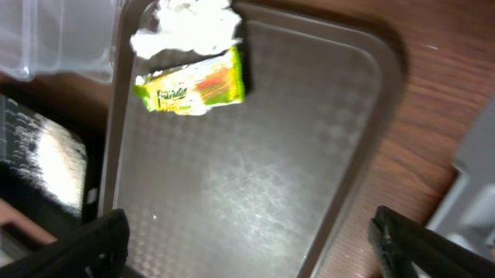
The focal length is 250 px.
the white tissue at (199, 22) ahead of fingertips along the gripper's axis: 21.0 centimeters
wrist-cam end effector alignment to the white tissue at (199, 22): left 4.8 centimeters, up 7.2 centimeters
